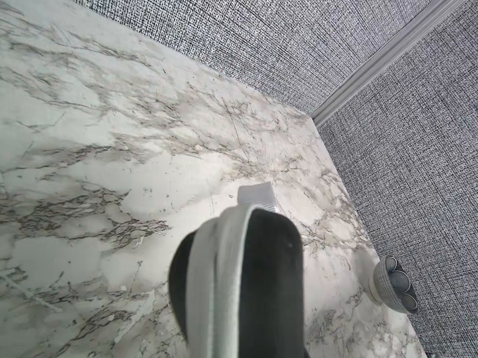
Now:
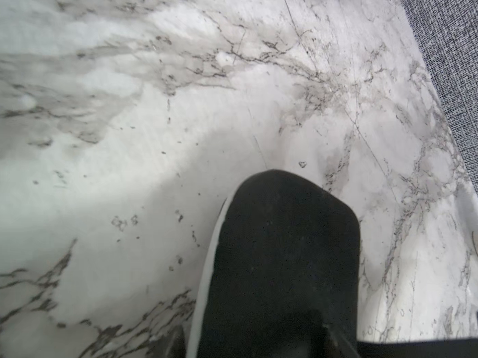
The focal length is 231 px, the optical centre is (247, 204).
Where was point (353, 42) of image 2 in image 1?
[276, 152]
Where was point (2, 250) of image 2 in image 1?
[114, 184]
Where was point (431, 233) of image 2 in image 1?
[322, 262]
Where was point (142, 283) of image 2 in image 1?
[151, 211]
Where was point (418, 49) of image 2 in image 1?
[332, 163]
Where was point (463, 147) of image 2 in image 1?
[373, 228]
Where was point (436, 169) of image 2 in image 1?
[335, 229]
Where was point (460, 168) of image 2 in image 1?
[363, 237]
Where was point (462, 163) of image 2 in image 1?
[365, 235]
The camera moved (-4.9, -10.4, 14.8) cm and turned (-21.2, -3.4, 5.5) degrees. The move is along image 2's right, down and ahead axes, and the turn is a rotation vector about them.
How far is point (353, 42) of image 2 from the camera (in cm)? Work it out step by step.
In image 1: (276, 152)
Lens distortion: small, but non-square pixels can throw off triangulation
Depth ≈ 25.7 cm
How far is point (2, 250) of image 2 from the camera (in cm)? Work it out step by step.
In image 1: (114, 184)
Lens distortion: small
Without the rotation = (114, 184) rotated by (21.2, 3.4, -5.5) degrees = (115, 107)
Disparity in y = 107 - 250 = -143 px
Pixels from centre = 107 - 204 = -97 px
Depth = (focal length * move down - pixels from centre * move ahead) / disparity = (231 * (-10.4) - (-97) * 14.8) / (-143) = (-2402.4 - (-1435.6)) / (-143) = -966.8 / (-143) = 6.8 cm
